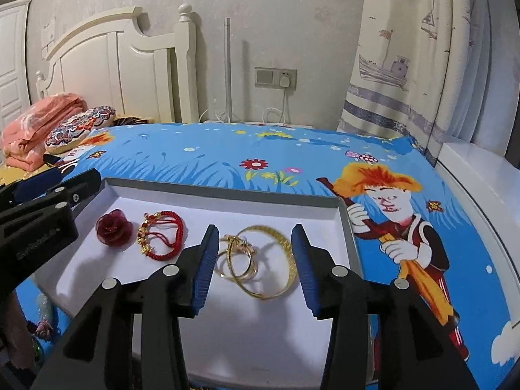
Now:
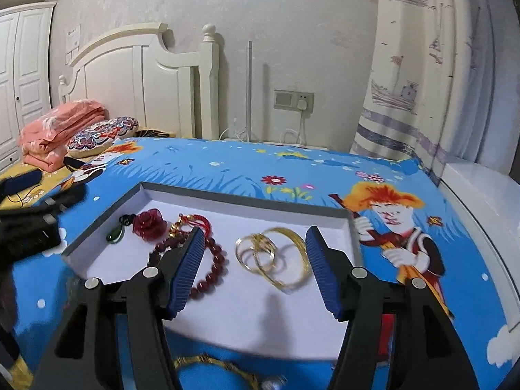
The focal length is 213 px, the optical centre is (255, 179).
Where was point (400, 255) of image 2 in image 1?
[401, 249]
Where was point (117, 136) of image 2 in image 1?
[93, 127]
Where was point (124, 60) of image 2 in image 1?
[99, 48]
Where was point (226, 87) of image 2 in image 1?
[204, 67]
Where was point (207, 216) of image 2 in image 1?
[179, 212]
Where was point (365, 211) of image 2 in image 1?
[359, 197]
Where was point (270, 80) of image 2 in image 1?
[250, 57]
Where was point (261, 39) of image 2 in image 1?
[240, 16]
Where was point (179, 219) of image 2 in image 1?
[145, 220]
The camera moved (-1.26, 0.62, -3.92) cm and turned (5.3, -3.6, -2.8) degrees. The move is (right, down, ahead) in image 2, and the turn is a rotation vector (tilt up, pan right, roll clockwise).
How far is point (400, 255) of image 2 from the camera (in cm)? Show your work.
Match in image 1: (401, 249)
Lens distortion: too large to triangulate
Depth ≈ 20.1 cm
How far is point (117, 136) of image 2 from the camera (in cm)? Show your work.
Match in image 1: (93, 127)
Lens distortion: too large to triangulate
Depth ≈ 72.4 cm
